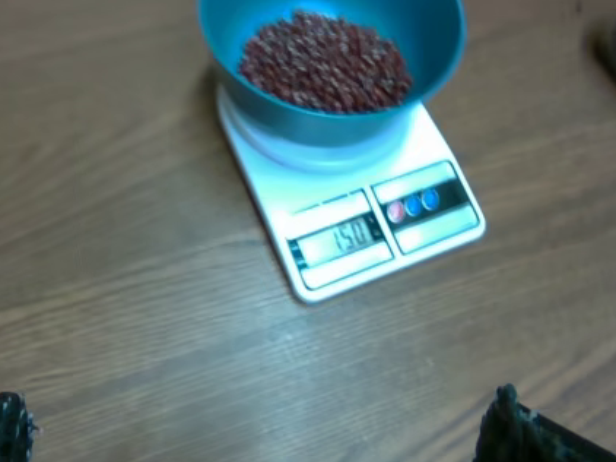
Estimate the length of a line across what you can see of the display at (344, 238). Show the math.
Physical size ~ 5.1 cm
Opposite edges: (303, 254), (368, 229)
Apparent size = sqrt((368 - 303)**2 + (254 - 229)**2) = 70 px
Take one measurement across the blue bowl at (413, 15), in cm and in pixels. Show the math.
Physical size ~ 14.6 cm
Opposite edges: (216, 67), (454, 67)
Apparent size = 454 - 216 = 238 px
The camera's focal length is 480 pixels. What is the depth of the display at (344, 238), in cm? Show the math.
Depth = focal length * physical size / apparent size = 480 * 5.1 / 70 = 35.0 cm
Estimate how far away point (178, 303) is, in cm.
32.7
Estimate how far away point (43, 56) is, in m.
0.393
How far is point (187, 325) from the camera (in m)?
0.322
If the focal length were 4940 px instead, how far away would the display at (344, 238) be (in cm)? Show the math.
Depth = focal length * physical size / apparent size = 4940 * 5.1 / 70 = 359.9 cm
